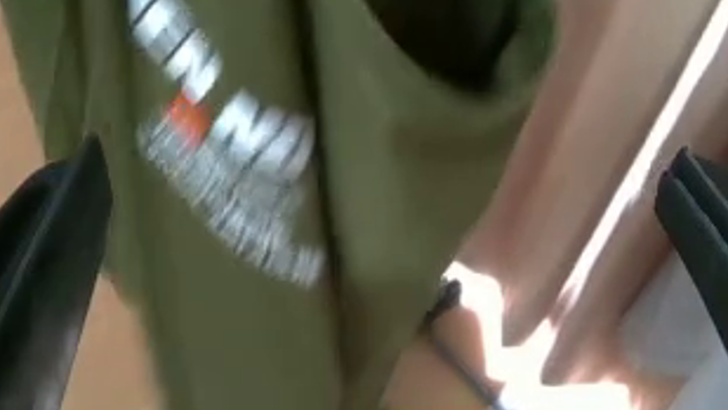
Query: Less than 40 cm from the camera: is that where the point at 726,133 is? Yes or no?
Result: No.
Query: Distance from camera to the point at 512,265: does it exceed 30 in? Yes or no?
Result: Yes.
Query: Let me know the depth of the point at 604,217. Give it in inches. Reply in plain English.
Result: The point at 604,217 appears at a camera distance of 37.6 in.
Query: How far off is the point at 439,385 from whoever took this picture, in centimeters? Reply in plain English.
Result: Seen from the camera, the point at 439,385 lies at a depth of 116.8 cm.
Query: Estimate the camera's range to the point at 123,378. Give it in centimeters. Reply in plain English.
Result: The depth of the point at 123,378 is 115.1 cm.
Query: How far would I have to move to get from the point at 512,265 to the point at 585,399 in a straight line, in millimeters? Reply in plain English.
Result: The 3D distance between the point at 512,265 and the point at 585,399 comes to 234 mm.
